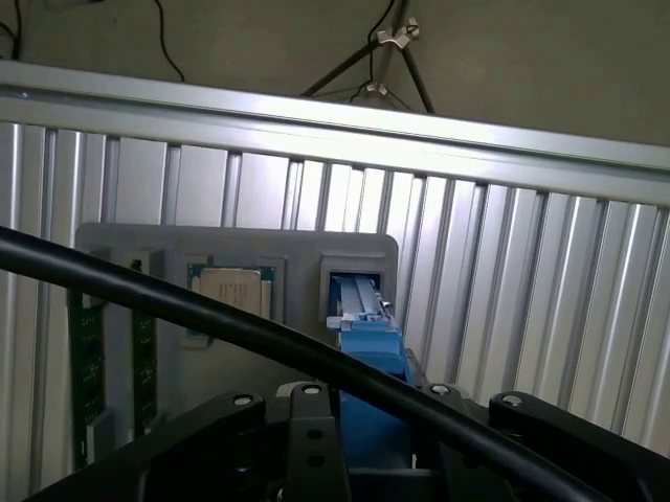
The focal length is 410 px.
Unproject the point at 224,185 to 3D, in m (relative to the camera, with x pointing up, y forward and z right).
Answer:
(0.045, 0.266, -0.071)

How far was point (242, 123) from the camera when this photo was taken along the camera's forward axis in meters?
0.264

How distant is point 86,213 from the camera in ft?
0.872

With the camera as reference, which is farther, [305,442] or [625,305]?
[625,305]

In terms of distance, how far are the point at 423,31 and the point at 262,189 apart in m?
1.068

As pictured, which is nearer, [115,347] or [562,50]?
[115,347]

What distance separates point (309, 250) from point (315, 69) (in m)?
0.983

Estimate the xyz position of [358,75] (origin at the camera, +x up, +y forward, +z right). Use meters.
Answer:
(0.450, 1.026, 0.060)

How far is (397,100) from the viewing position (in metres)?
1.026

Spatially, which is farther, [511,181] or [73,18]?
[73,18]

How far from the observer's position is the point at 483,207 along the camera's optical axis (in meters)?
0.268

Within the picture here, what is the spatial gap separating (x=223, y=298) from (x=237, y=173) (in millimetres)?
81

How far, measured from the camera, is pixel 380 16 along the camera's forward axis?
1.104 metres

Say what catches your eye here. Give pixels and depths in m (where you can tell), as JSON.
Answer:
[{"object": "black cable", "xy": [209, 313]}, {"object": "tray", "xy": [136, 234], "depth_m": 0.258}]

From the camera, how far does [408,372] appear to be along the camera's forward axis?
0.389 ft

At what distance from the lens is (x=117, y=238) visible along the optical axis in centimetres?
25.8

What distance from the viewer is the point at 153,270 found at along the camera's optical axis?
0.821ft

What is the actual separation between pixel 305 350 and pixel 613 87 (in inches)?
54.84
